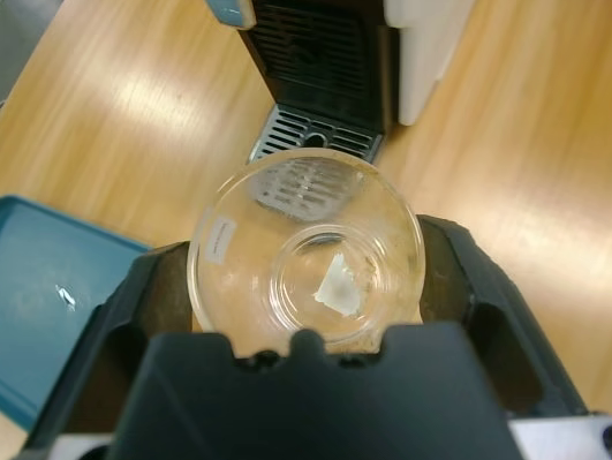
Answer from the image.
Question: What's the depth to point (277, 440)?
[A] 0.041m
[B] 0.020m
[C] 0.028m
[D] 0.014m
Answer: A

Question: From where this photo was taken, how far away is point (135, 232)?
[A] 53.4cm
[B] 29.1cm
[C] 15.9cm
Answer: B

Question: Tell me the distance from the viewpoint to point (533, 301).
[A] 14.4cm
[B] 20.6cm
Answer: B

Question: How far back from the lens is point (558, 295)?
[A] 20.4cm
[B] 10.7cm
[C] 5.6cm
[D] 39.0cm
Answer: A

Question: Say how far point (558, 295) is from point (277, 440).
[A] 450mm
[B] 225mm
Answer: B

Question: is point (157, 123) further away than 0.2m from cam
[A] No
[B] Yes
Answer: B

